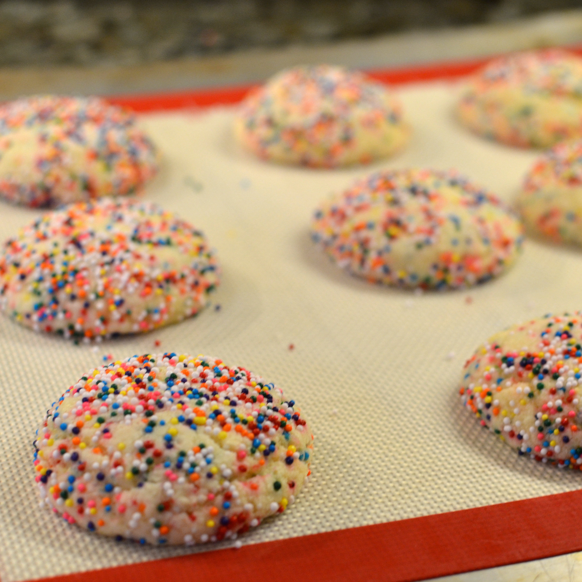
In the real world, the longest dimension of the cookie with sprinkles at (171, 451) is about 6 centimetres.
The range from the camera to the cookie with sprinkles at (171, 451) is 24 centimetres.
